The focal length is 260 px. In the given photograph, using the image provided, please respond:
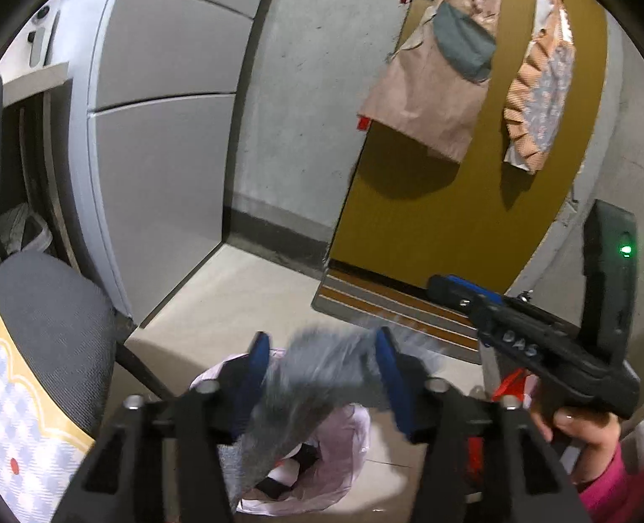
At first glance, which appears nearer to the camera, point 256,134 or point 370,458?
point 370,458

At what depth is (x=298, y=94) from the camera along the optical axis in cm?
71.6

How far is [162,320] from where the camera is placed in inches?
26.64

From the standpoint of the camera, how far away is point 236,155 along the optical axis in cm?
87.9

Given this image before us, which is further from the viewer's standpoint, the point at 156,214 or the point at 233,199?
the point at 233,199

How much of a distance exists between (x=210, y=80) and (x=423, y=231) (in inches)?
31.74

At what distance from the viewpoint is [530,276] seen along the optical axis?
800mm

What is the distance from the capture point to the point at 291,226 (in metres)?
1.00

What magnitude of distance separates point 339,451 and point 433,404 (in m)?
0.38

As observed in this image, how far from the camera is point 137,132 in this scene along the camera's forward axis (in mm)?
390

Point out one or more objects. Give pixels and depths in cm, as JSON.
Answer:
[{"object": "pink-lined trash bin", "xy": [352, 461], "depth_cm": 28.4}, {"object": "grey knitted cloth", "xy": [305, 393], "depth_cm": 12.4}]

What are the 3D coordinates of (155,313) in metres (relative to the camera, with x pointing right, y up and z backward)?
(-0.525, -0.159, -0.684)

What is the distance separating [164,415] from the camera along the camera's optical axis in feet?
0.20

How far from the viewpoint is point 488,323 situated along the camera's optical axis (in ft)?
0.36

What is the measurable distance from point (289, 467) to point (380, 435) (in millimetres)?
280

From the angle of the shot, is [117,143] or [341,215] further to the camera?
[341,215]

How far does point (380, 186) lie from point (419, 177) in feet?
0.42

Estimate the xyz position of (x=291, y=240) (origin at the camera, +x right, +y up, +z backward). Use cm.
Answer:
(-12.1, 8.5, -102.9)
